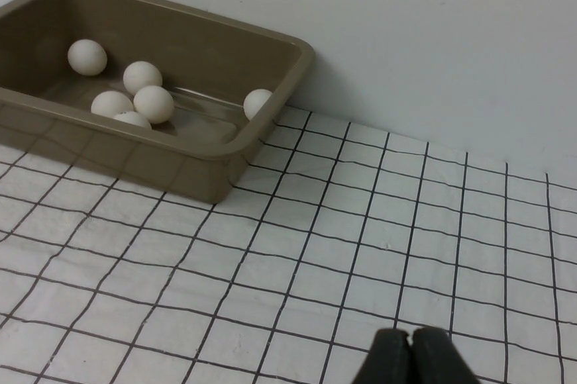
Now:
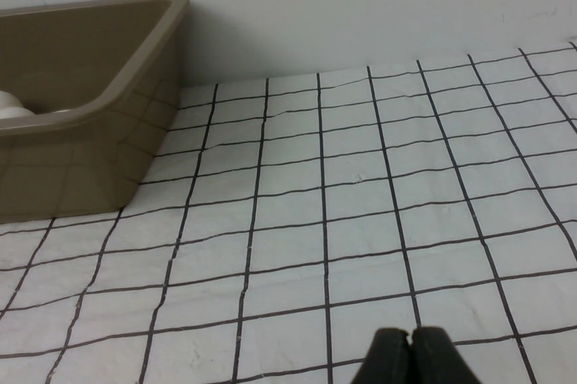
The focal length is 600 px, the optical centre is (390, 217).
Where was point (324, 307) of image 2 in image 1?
[329, 343]
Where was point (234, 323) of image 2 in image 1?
[269, 331]
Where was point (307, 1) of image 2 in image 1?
[400, 82]
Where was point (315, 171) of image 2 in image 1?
[358, 226]
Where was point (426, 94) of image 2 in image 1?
[461, 188]
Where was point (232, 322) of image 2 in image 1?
[268, 330]
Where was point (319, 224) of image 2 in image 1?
[346, 274]
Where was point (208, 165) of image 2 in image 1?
[284, 189]
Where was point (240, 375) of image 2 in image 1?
[262, 370]
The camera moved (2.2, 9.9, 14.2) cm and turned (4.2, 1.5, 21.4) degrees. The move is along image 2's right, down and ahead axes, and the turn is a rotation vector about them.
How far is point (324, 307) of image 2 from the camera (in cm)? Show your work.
Same point in image 1: (329, 343)
Lens distortion: small
Without the rotation = (329, 343) rotated by (-4.2, -1.5, -21.4) degrees = (372, 406)
Parallax in y = 406 − 307 = 99 px
Pixels from centre = 406 − 217 = 189 px
Depth = (focal length × move down − pixels from centre × move ahead) / parallax = (600 × 9.9 − 189 × 14.2) / 99 = (5940 − 2683.8) / 99 = 3256.2 / 99 = 32.9 cm
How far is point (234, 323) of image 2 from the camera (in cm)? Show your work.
Same point in image 1: (269, 331)
Lens distortion: small
Without the rotation = (269, 331) rotated by (-4.2, -1.5, -21.4) degrees = (310, 417)
Parallax in y = 417 − 323 = 94 px
Pixels from centre = 417 − 217 = 200 px
Depth = (focal length × move down − pixels from centre × move ahead) / parallax = (600 × 9.9 − 200 × 14.2) / 94 = (5940 − 2840) / 94 = 3100 / 94 = 33.0 cm
